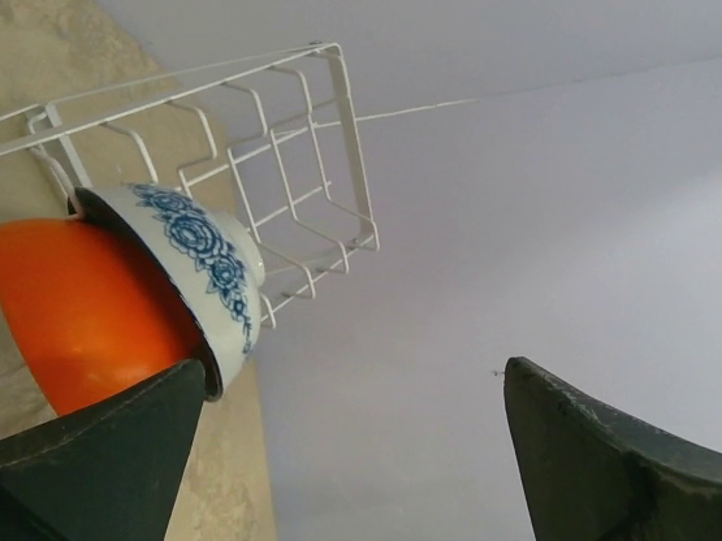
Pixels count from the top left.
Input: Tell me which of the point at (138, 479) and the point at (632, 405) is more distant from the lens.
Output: point at (632, 405)
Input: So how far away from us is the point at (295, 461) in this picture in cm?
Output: 71.8
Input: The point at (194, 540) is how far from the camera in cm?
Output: 46.3
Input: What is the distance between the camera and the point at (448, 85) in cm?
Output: 70.2
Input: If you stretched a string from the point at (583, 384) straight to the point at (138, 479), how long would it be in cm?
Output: 69.2
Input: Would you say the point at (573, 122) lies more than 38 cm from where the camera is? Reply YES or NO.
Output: YES
